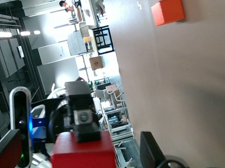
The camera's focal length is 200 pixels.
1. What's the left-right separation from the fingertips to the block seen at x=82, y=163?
right by 1 millimetre
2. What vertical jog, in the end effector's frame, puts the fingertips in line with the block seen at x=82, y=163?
down by 14 millimetres
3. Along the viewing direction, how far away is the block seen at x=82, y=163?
~149 millimetres
